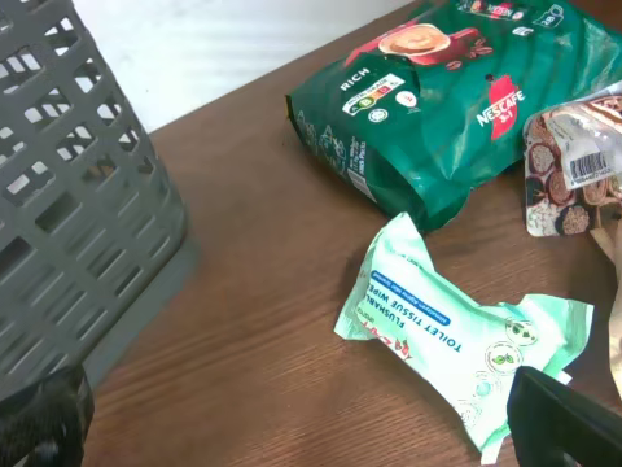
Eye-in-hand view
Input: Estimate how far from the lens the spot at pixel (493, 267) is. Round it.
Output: Approx. 26 centimetres
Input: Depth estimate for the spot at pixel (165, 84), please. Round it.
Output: Approx. 57 centimetres
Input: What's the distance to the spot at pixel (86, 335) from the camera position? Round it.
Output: Approx. 28 centimetres
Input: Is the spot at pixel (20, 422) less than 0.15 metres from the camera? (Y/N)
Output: Y
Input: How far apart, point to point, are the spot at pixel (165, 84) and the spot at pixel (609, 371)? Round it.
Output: Approx. 57 centimetres
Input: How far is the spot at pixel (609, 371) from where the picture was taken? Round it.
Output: Approx. 20 centimetres
